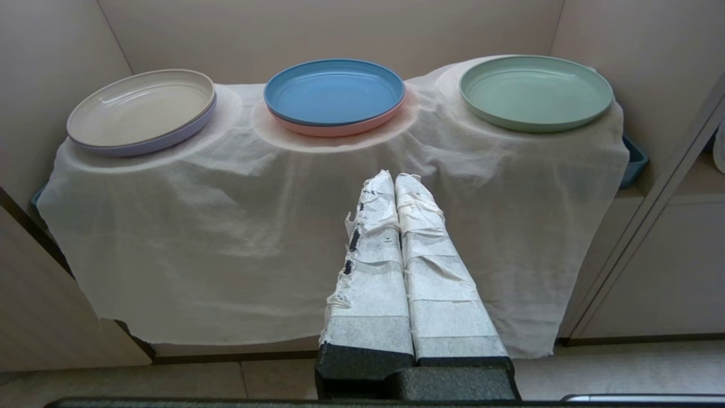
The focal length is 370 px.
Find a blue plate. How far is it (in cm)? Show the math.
Location: (328, 92)
Edges: (264, 96), (404, 88)
Size in pixels = √((404 − 264)² + (96 − 88)²) = 140 px
Real size ≈ 19.4 cm
Depth = focal length × real size ÷ size in pixels = 370 × 19.4 ÷ 140 = 51.3 cm
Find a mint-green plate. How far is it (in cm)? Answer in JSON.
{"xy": [532, 94], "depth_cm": 52.3}
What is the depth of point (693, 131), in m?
0.404
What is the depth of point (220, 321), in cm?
46.9
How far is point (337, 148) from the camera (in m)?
0.440
